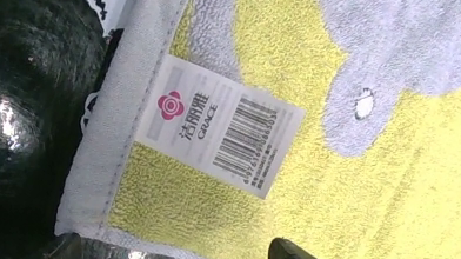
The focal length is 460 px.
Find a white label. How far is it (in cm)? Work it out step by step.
Position in the image: (227, 128)
Edge pixels: (151, 94), (284, 154)
Span in pixels = sqrt((284 - 151)^2 + (154 - 94)^2) = 146 px
Real span: about 4.7 cm
Depth = focal length * real span / span in pixels = 460 * 4.7 / 146 = 14.8 cm
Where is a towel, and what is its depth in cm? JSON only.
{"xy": [394, 19], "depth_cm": 19.8}
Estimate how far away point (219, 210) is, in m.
0.177
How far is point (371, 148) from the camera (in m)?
0.219
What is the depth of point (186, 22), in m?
0.147
